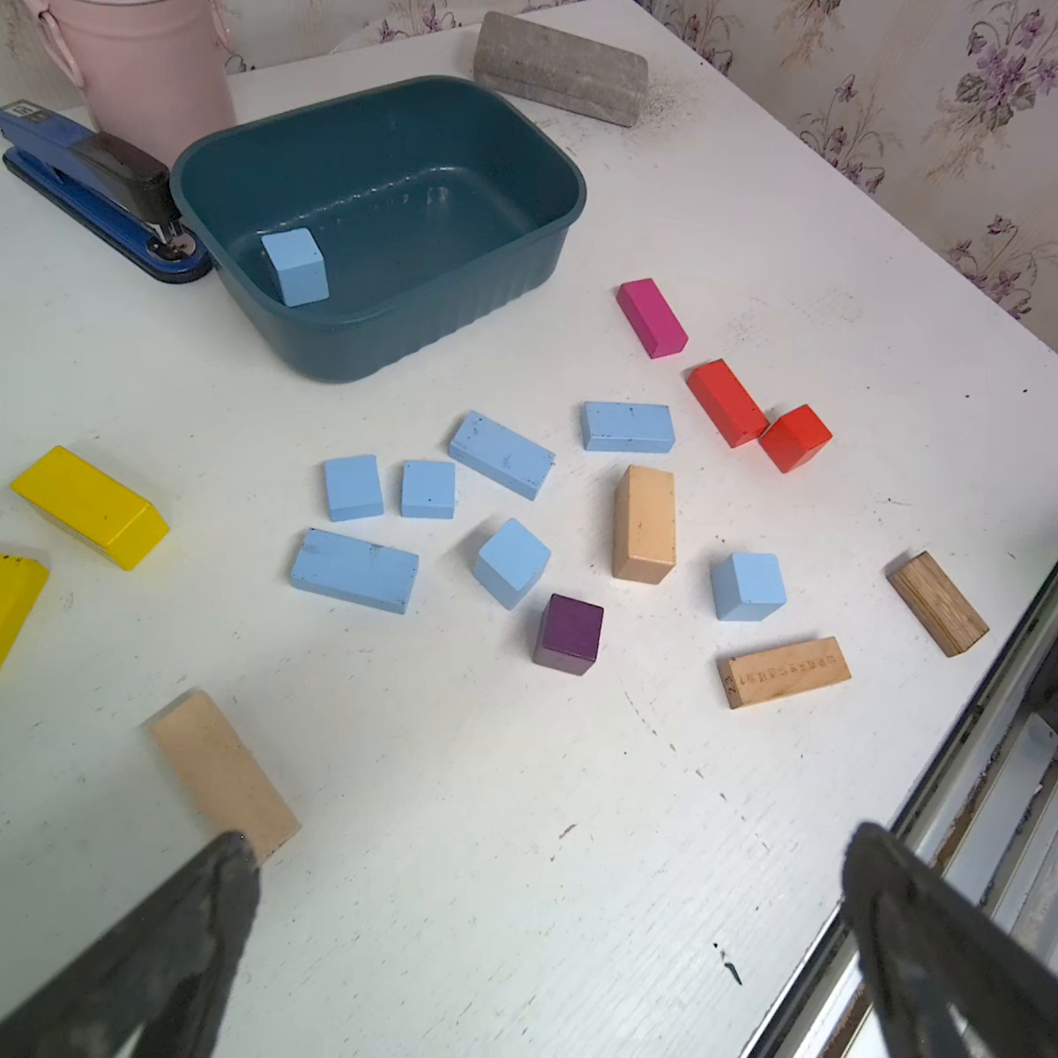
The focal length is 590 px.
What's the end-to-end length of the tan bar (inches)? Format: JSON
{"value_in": 3.1}
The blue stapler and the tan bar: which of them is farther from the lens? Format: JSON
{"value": "blue stapler"}
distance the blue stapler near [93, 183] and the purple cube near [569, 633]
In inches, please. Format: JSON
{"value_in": 15.0}
